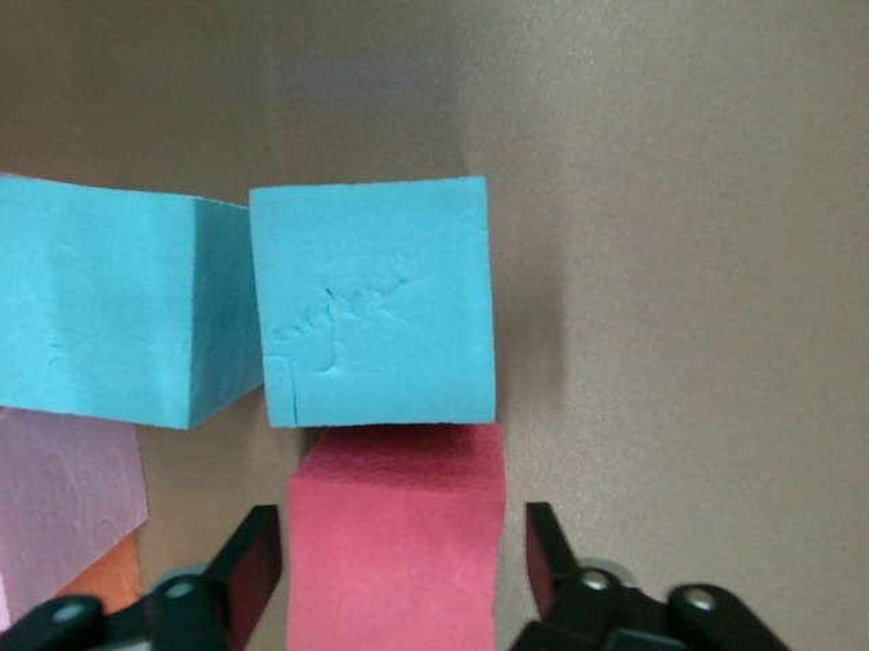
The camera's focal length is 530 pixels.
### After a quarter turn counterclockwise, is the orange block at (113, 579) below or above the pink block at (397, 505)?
Below

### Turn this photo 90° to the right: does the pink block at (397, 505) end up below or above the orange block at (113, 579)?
Below

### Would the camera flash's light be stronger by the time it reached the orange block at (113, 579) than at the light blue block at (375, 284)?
No

